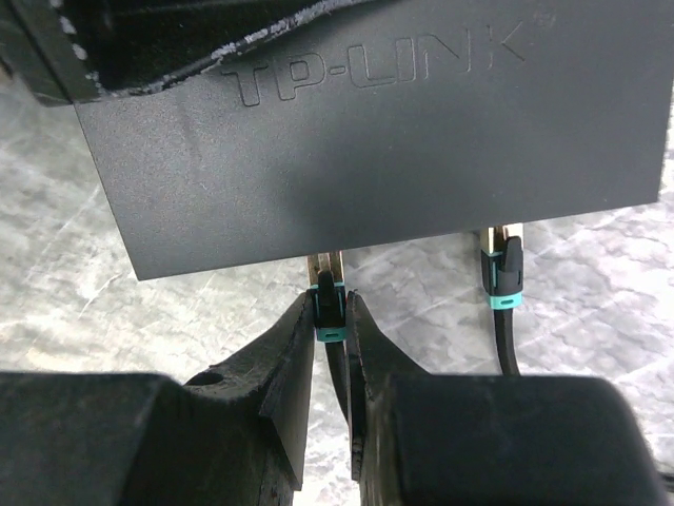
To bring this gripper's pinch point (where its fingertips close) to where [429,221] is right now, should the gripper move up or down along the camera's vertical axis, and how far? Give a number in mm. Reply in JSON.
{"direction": "up", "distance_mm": 27}

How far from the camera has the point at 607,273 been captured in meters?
0.157

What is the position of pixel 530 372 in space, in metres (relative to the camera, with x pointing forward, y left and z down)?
(0.181, -0.081, 0.053)

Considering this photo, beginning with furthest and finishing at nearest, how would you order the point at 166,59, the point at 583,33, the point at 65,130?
the point at 65,130
the point at 583,33
the point at 166,59

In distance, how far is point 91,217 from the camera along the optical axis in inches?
5.81

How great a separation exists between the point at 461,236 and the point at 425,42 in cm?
7.0

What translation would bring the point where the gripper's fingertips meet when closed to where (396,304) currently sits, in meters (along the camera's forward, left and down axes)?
(0.012, -0.025, 0.002)

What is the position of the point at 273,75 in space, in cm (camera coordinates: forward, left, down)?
(10.7, 1.9, -4.6)

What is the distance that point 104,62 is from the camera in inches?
2.68

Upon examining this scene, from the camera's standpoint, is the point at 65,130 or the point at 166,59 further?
the point at 65,130

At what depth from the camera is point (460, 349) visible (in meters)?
0.170

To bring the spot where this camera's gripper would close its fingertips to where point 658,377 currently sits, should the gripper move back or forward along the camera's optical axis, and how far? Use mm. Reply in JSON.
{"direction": "forward", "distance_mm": 27}

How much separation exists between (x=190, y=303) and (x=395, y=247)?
82mm

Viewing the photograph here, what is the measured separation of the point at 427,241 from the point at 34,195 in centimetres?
14.1

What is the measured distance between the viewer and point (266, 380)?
0.242ft

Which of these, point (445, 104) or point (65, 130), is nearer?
point (445, 104)

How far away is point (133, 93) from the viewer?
73 millimetres

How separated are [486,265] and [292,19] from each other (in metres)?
0.102

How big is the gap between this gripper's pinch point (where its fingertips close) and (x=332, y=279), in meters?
0.013

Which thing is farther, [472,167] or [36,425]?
[472,167]

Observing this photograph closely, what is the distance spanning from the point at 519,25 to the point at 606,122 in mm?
36

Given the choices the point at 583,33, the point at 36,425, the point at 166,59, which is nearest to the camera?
the point at 36,425

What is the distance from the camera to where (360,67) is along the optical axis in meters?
0.107

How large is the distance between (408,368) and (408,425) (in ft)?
0.166

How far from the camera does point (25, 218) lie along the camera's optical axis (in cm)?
14.8

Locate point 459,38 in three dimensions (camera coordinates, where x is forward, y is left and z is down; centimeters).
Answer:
(10.4, -2.9, -5.4)

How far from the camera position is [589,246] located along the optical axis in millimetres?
153
